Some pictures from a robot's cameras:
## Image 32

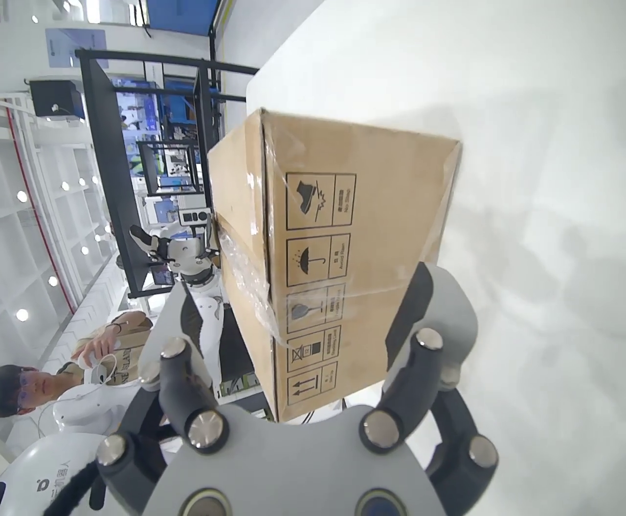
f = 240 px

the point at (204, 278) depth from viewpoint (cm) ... 47
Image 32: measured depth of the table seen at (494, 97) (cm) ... 16
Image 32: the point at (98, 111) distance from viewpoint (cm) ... 67
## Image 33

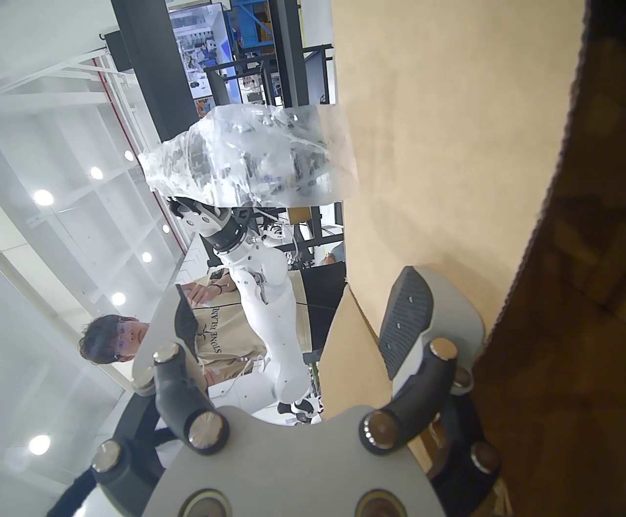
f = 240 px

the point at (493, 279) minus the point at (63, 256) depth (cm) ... -284
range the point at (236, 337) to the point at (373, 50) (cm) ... 91
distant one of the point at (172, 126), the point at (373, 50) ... point at (172, 126)
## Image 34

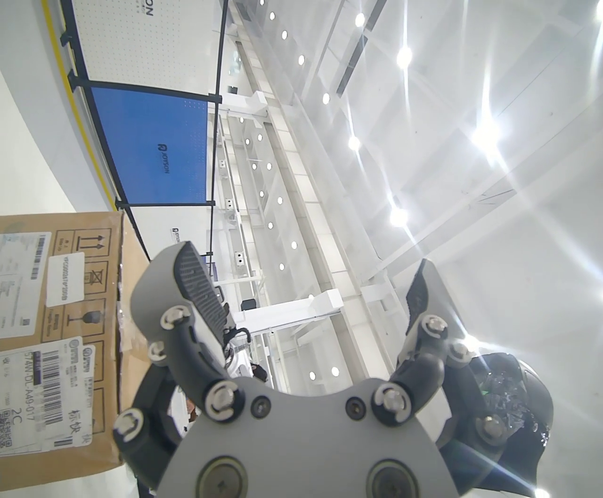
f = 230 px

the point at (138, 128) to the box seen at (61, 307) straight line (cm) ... 256
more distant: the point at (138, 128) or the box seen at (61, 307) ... point at (138, 128)
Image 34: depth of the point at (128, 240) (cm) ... 25
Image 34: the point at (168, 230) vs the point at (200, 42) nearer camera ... point at (200, 42)
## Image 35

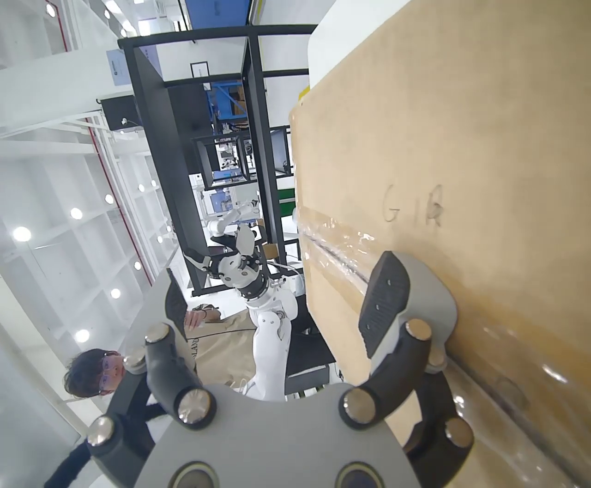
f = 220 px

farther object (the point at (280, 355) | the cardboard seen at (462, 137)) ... point at (280, 355)
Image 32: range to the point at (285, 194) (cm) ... 14
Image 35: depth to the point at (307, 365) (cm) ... 92
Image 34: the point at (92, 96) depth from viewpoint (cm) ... 168
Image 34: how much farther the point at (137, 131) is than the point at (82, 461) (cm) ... 189
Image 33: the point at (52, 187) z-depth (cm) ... 286
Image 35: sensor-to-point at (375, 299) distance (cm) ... 9
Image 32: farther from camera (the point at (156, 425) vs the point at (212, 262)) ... point at (212, 262)
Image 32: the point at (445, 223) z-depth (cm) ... 21
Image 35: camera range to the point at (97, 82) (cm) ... 262
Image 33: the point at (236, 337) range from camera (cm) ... 86
